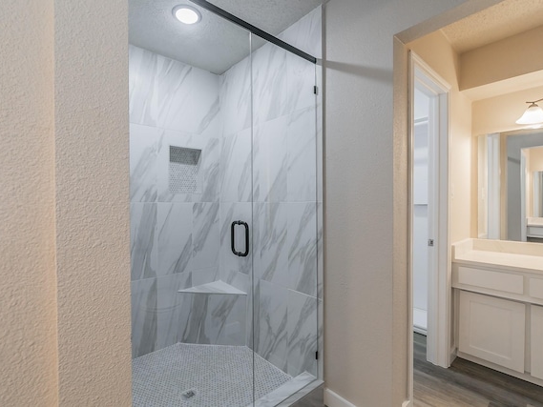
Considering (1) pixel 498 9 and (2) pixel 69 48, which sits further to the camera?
(1) pixel 498 9

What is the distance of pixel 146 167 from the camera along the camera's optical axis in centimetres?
232

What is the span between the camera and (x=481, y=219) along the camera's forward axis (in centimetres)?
270

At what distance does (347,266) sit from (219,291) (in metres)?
1.24

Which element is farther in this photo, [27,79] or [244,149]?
[244,149]

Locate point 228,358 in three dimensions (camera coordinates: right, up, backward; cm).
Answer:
(-34, -122, -219)

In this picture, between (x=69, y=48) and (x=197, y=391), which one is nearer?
(x=69, y=48)

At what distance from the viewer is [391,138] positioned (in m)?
1.53

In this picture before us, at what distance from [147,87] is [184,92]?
1.08ft

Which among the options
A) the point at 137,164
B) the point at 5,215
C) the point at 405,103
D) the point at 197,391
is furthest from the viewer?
the point at 137,164

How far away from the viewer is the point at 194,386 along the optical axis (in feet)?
6.44

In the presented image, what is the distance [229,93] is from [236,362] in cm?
223

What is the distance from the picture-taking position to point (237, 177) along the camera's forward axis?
2459 mm

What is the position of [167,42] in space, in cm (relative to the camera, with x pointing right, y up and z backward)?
(-80, 124, -214)

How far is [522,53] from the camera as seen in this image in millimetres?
2193

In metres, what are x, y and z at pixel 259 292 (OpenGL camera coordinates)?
(-0.10, -0.70, -2.21)

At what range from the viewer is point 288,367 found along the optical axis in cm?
201

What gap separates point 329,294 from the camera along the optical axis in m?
1.85

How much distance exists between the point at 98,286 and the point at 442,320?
250 centimetres

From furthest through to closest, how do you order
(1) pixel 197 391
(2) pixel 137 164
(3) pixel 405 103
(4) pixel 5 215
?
(2) pixel 137 164, (1) pixel 197 391, (3) pixel 405 103, (4) pixel 5 215

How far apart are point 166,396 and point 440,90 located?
117 inches

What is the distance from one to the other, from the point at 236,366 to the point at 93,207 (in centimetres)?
190

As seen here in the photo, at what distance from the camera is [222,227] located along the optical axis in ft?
8.52
